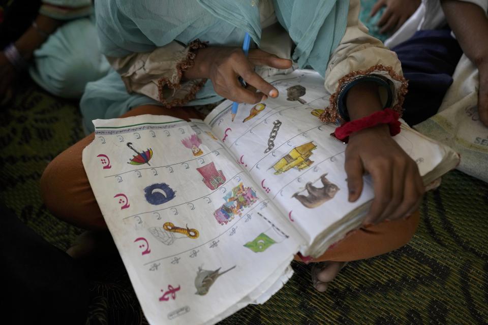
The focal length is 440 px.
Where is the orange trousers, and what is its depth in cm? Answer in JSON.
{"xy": [89, 214], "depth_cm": 59.6}
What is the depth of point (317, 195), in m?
0.51
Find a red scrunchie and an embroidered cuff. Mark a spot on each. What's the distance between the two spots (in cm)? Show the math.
Red scrunchie: pixel (369, 123), depth ≈ 51.2 cm
Embroidered cuff: pixel (361, 76), depth ≈ 55.6 cm
Gap in the image plane ≈ 6.3 cm
Depth gap = 55.6 − 51.2 = 4.4 cm
Distance = √(gap in the image plane² + depth gap²) = √(6.3² + 4.4²) = 7.7 cm
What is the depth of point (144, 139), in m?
0.60
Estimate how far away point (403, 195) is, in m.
0.48
